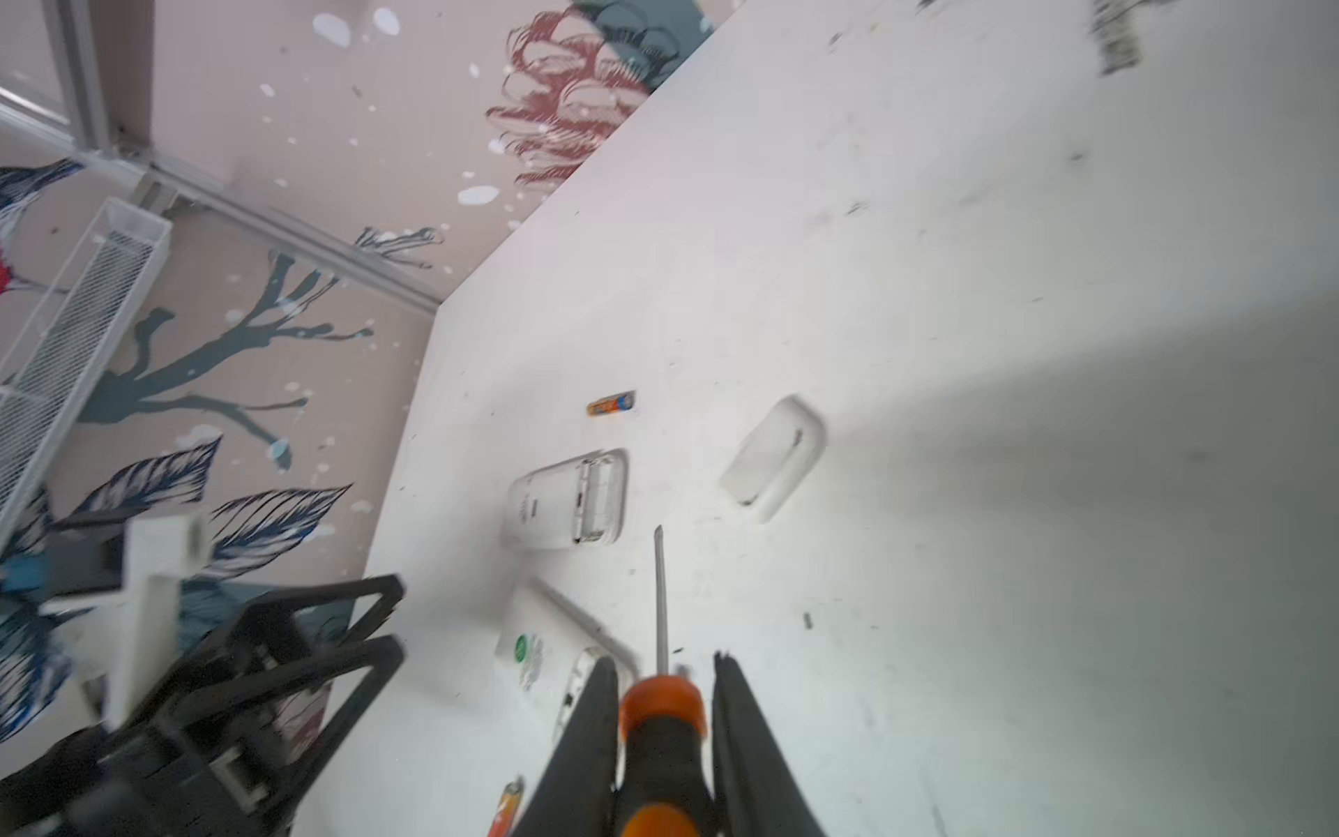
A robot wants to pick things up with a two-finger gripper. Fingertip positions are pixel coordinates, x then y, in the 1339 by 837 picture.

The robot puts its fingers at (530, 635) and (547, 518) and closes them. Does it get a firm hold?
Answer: No

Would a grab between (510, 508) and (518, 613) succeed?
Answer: No

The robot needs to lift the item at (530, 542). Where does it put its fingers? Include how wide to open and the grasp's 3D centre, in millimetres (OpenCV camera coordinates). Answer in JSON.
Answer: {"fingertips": [[555, 569], [569, 455]], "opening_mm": 76, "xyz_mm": [-75, 66, 335]}

